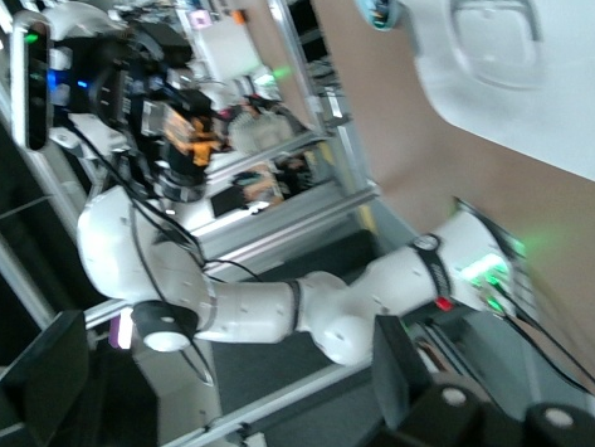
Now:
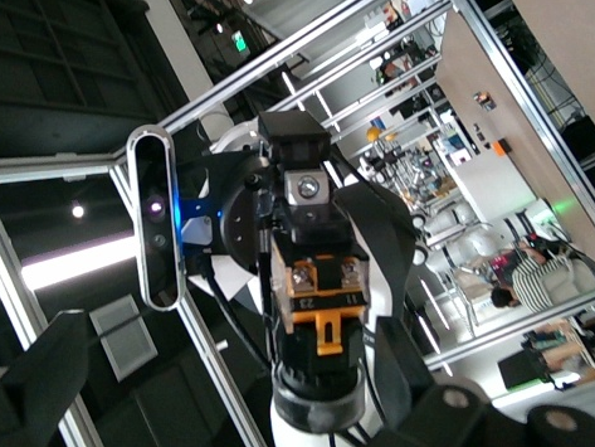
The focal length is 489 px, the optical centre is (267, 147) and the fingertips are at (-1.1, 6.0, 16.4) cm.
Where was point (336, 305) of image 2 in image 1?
[207, 141]
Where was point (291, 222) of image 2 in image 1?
[181, 98]
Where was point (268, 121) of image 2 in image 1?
[156, 34]
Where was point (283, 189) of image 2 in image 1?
[166, 78]
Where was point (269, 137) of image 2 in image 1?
[160, 46]
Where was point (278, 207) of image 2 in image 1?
[165, 88]
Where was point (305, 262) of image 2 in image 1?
[194, 120]
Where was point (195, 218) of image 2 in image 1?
[58, 85]
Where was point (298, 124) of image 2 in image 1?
[175, 38]
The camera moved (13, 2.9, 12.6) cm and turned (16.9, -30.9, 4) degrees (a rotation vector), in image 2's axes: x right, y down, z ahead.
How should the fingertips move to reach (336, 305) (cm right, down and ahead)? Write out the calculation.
In image 1: (207, 141)
Lens distortion: small
With the camera's turn undone = (207, 141) rotated by (-16.9, 30.9, -4) degrees = (495, 293)
Parallax in x = 495 - 336 = 159 px
Pixels from centre = 495 - 267 = 228 px
Depth = (focal length · move right - pixels from centre · move ahead) / parallax = (489 · 13 - 228 · 12.6) / 159 = (6357 - 2872.8) / 159 = 3484.2 / 159 = 21.9 cm
Right of the camera = (x - centre x) · depth / focal length = (336 - 267) · 21.9 / 489 = 3.1 cm
Down from the camera = (y - centre y) · depth / focal length = (305 - 147) · 21.9 / 489 = 7.1 cm
From the fingertips = (right, down, depth) - fingertips = (3.1, 7.1, 21.9) - (-1.1, 6.0, 16.4) = (4.2, 1.1, 5.5) cm
If I closed now, would that point be between the fingertips? no
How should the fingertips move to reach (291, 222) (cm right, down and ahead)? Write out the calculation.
In image 1: (181, 98)
Lens distortion: small
With the camera's turn undone = (181, 98) rotated by (-16.9, 30.9, -4) degrees = (459, 245)
Parallax in x = 459 - 291 = 168 px
Pixels from centre = 459 - 267 = 192 px
Depth = (focal length · move right - pixels from centre · move ahead) / parallax = (489 · 13 - 192 · 12.6) / 168 = (6357 - 2419.2) / 168 = 3937.8 / 168 = 23.4 cm
Right of the camera = (x - centre x) · depth / focal length = (291 - 267) · 23.4 / 489 = 1.1 cm
Down from the camera = (y - centre y) · depth / focal length = (222 - 147) · 23.4 / 489 = 3.6 cm
From the fingertips = (right, down, depth) - fingertips = (1.1, 3.6, 23.4) - (-1.1, 6.0, 16.4) = (2.2, -2.4, 7.0) cm
If I closed now, would that point be between the fingertips? no
